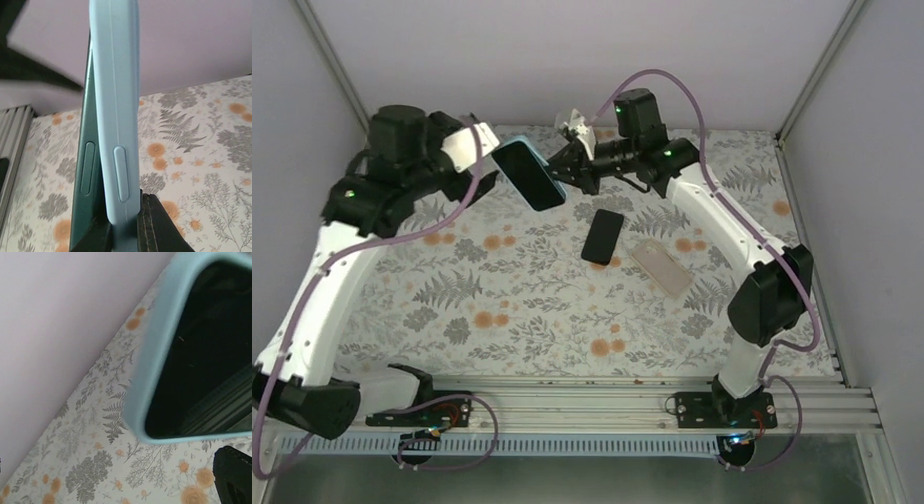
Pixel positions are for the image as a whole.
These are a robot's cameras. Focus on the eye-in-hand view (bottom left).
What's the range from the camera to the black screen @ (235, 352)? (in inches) About 3.7 in
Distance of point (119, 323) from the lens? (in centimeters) About 65.5 cm
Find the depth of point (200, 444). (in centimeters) About 42.5 cm
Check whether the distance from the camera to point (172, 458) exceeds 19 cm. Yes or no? Yes
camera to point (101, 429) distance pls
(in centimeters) About 53.0 cm
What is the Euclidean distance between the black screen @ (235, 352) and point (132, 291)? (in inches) About 23.1 in
